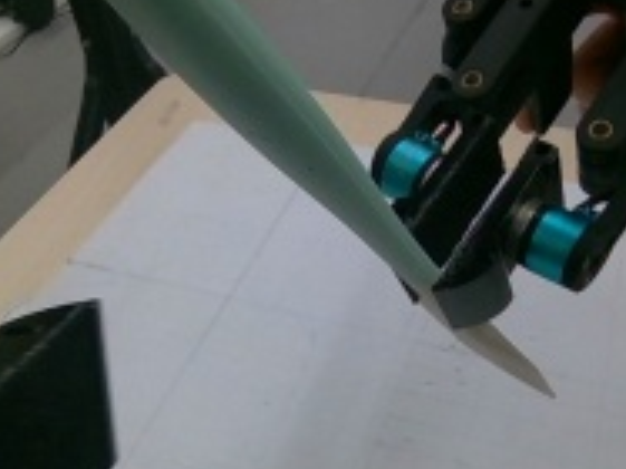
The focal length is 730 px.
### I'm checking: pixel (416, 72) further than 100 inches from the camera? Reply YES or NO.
NO

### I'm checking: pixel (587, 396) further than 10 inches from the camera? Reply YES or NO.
YES

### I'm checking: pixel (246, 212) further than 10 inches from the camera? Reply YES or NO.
YES

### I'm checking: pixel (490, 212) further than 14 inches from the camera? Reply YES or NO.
NO

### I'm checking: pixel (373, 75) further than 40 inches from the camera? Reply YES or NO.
YES

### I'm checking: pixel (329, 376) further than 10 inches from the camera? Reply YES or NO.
YES

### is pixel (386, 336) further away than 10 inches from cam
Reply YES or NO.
YES

